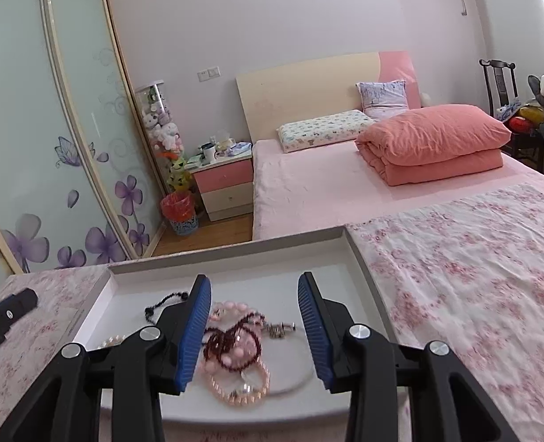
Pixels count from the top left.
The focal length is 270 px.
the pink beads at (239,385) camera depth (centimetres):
19.0
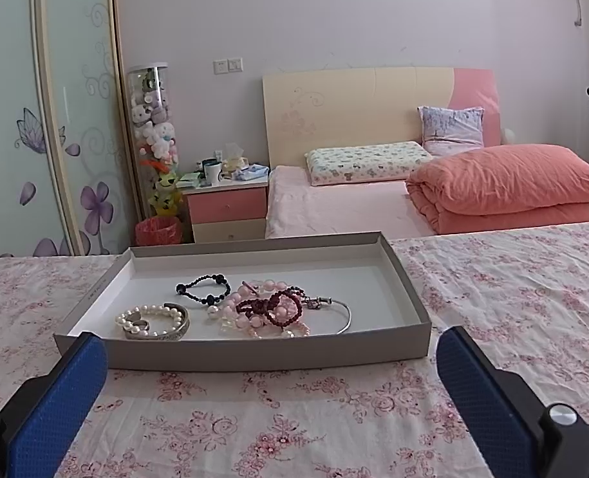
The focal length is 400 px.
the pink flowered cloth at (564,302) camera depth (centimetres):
34.2
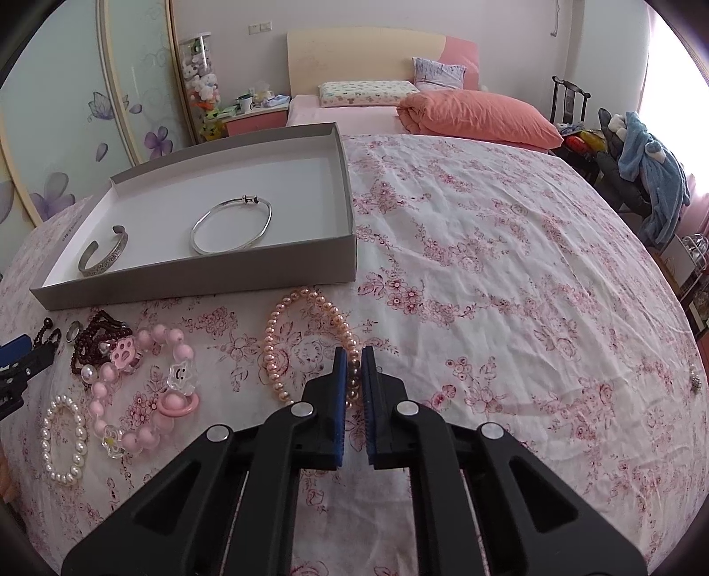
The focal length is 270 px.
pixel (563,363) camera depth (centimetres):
11.9
